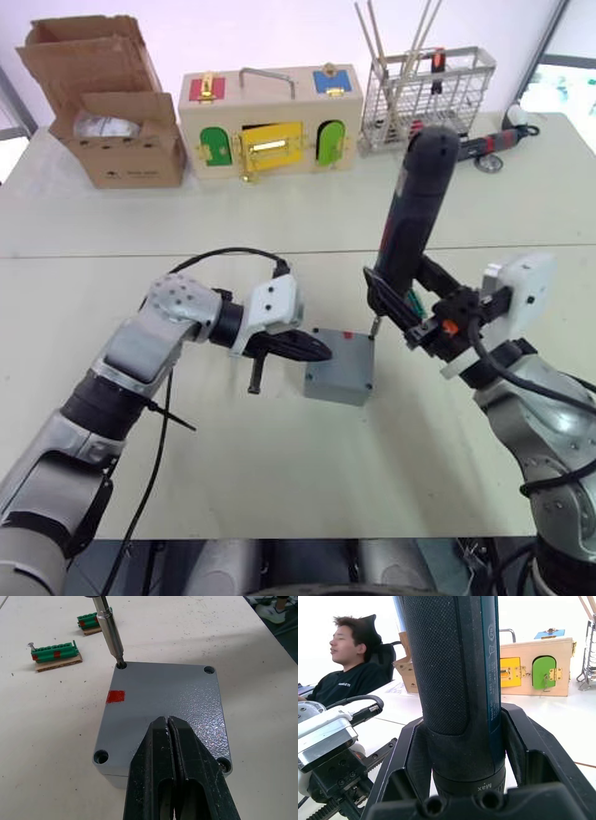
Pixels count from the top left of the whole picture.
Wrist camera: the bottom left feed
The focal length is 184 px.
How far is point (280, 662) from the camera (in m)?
0.215
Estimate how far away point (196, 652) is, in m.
0.224
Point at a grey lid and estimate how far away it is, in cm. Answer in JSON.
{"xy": [167, 699], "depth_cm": 11.2}
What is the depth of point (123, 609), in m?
0.281
